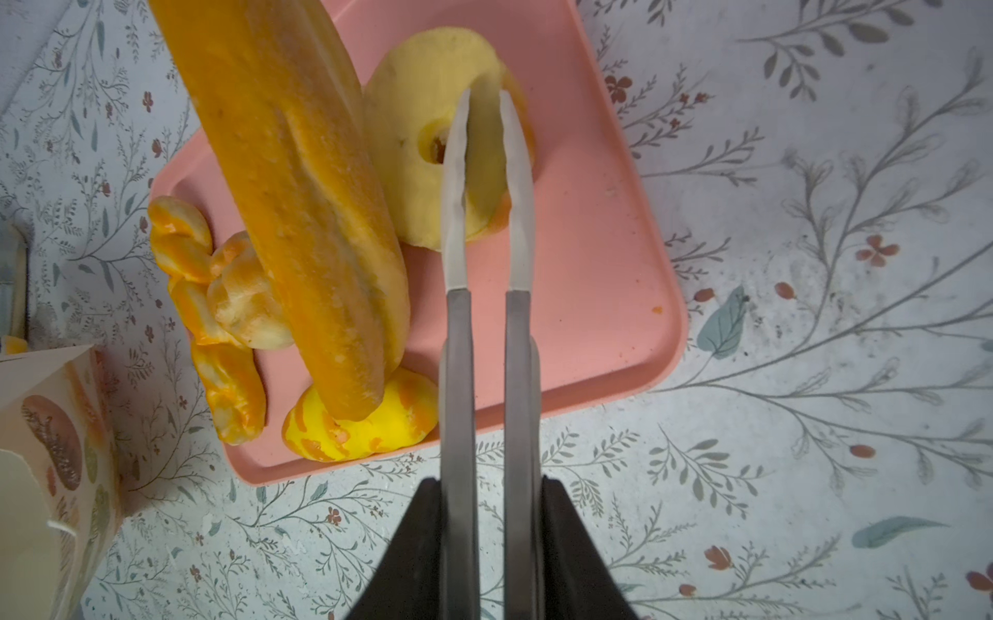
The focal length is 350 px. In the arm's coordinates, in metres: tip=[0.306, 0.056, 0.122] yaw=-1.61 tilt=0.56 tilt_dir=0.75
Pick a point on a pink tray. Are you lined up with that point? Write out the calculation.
Pink tray: pixel (608, 313)
Going straight down, the gripper lands at: (489, 499)
Offset right in the picture ≈ 0.020 m
Offset up in the picture ≈ 0.037 m
Picture right, in the arm's axes = (cos(yaw), sin(yaw)) = (cos(-1.61), sin(-1.61)) = (-0.039, -0.999)
Picture up, in the arm's axes = (-sin(yaw), cos(yaw)) = (0.999, -0.039)
Move = offset right × picture right + offset up × picture up = 0.020 × (-0.039, -0.999) + 0.037 × (0.999, -0.039) = (0.036, -0.021) m
Target = tip + move = (0.306, 0.056) + (0.036, -0.021) = (0.342, 0.035) m
Length of the move = √(0.036² + (-0.021)²) = 0.042 m
Lined up (within 0.02 m)? 0.042 ≥ 0.02, so no
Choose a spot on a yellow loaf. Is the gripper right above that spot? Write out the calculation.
Yellow loaf: pixel (267, 72)
Going straight down, the gripper lands at: (489, 499)
Offset right in the picture ≈ -0.060 m
Offset up in the picture ≈ 0.110 m
Picture right, in the arm's axes = (cos(yaw), sin(yaw)) = (cos(-1.61), sin(-1.61)) = (-0.039, -0.999)
Picture up, in the arm's axes = (-sin(yaw), cos(yaw)) = (0.999, -0.039)
Move = offset right × picture right + offset up × picture up = -0.060 × (-0.039, -0.999) + 0.110 × (0.999, -0.039) = (0.112, 0.056) m
Target = tip + move = (0.306, 0.056) + (0.112, 0.056) = (0.418, 0.112) m
Length of the move = √(0.112² + 0.056²) = 0.125 m
Lined up (within 0.02 m)? 0.125 ≥ 0.02, so no
